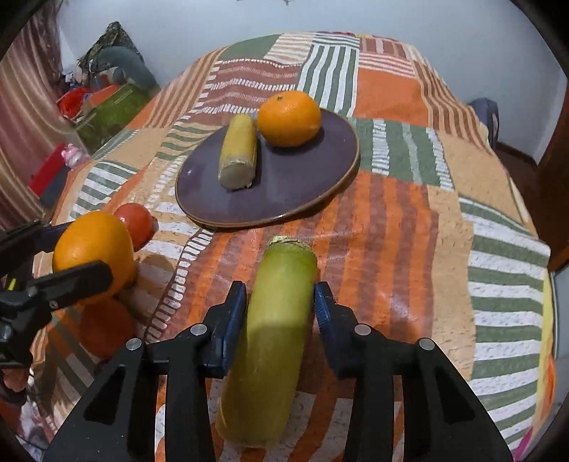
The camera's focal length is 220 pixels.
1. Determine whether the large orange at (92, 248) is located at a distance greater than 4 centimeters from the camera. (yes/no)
Yes
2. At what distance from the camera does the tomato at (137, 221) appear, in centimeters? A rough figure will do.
Close to 17 centimeters.
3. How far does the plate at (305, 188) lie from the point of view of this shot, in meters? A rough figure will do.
I'd say 0.17 meters.
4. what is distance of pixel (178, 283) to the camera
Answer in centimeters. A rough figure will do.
It's roughly 15 centimeters from the lens.
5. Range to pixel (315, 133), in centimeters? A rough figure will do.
20 centimeters or so.
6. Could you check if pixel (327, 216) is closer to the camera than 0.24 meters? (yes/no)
Yes
